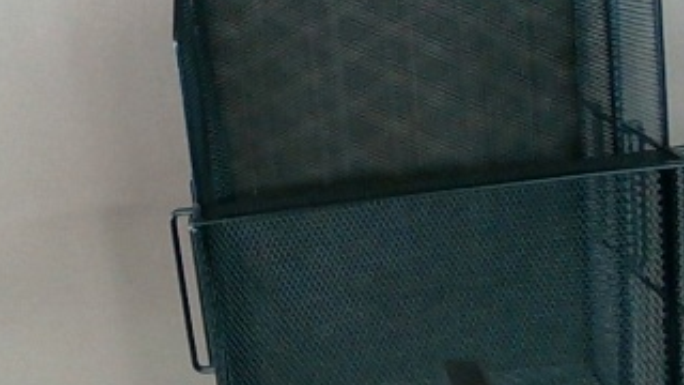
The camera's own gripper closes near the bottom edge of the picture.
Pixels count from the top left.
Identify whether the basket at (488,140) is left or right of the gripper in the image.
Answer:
Right.
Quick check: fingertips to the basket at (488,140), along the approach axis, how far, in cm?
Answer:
38.0 cm.
